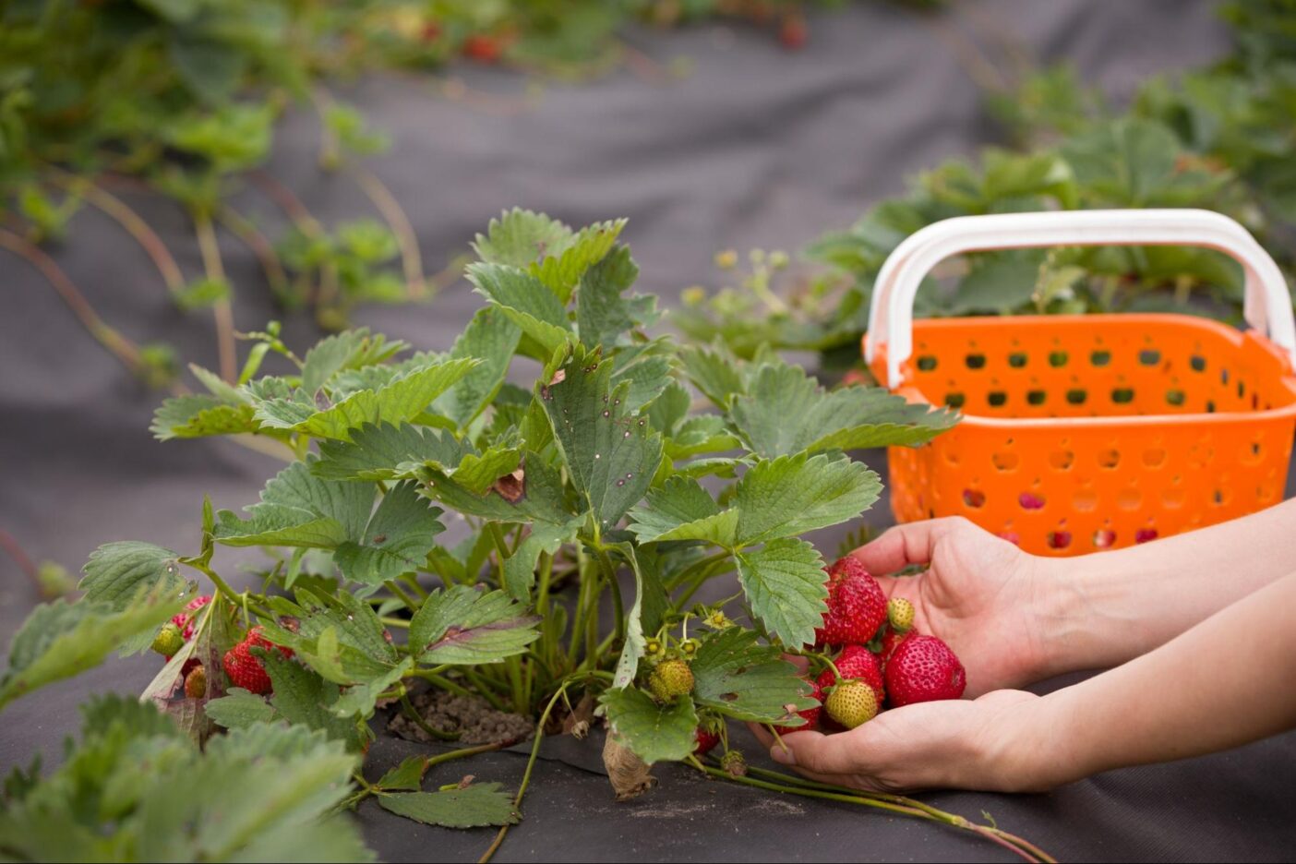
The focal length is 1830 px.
<question>Along whichever side is longest, how long is the green strawberry leaf at (826, 416) in inches? A rough figure will do.</question>
<answer>5 inches</answer>
<question>What distance is there between the green strawberry leaf at (826, 416) and the red strawberry at (852, 606) in inches? A rough figure will do.</question>
<answer>4 inches</answer>
<question>what is distance of the red strawberry at (852, 606) to the camera
Measure in inches. A rough figure will do.</question>
<answer>39 inches</answer>
<question>how long is the thing, the red strawberry at (852, 606)
Measure in inches. A rough figure will do.</question>
<answer>2 inches</answer>
<question>Is the red strawberry at (852, 606) more than 0.73 inches wide, edge to edge? True or false?</question>
<answer>True</answer>
